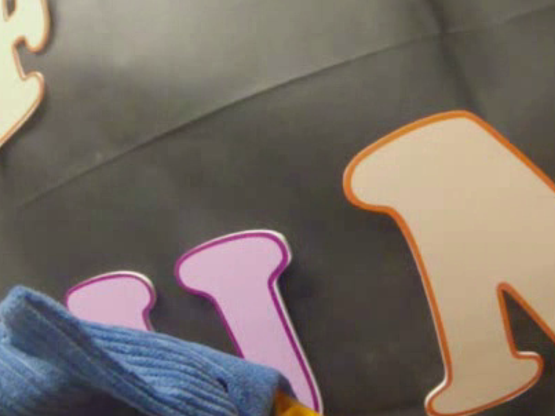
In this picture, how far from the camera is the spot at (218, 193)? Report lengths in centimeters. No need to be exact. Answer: 42 centimeters or so.
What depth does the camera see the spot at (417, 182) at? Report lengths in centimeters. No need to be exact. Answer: About 35 centimeters.
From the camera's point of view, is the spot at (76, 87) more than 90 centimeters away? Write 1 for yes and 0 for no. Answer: 0
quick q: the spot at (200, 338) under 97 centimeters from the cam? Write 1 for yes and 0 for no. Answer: 1
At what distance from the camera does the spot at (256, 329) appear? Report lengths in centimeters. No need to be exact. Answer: 41 centimeters or so.
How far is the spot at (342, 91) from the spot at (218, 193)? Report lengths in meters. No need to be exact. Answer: 0.16 meters or so.
